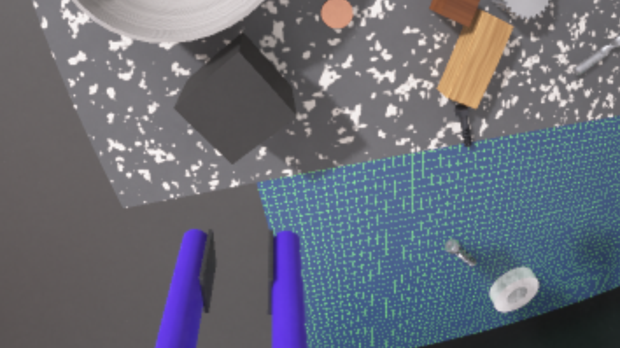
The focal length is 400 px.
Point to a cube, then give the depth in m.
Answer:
[237,100], 0.257 m

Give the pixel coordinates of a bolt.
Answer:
[465, 123]

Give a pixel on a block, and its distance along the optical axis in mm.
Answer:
[475, 58], 294 mm

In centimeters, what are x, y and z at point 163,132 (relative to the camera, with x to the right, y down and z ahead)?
(-12.3, -3.7, 32.6)

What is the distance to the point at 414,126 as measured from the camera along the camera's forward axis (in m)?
0.348

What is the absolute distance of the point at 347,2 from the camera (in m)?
0.283

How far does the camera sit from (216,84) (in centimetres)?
25.0

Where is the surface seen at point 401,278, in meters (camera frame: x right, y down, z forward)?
(0.109, 0.121, 0.455)

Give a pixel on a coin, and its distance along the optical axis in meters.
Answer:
[337, 13], 0.287 meters

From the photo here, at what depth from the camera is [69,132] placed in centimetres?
109.7

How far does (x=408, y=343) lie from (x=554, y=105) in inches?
14.76

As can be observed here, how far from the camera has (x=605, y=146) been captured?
0.381 metres

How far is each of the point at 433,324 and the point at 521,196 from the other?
8.69 inches

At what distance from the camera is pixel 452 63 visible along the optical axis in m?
0.310

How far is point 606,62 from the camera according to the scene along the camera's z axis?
0.326 metres

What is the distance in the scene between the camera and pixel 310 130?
34.0 centimetres
